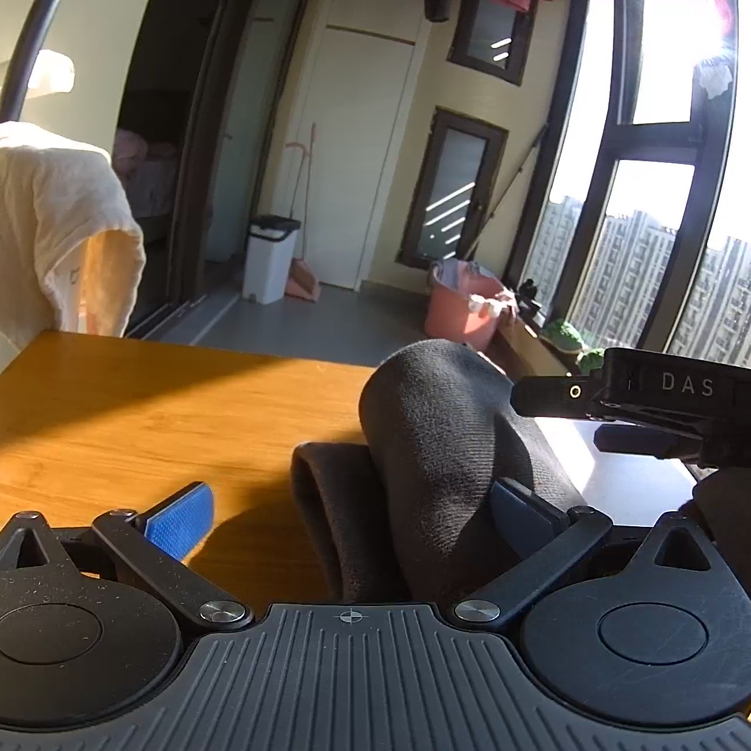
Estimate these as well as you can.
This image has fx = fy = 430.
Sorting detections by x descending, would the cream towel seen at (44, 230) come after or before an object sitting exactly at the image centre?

after

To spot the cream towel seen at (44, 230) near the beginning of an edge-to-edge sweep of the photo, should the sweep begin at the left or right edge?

left

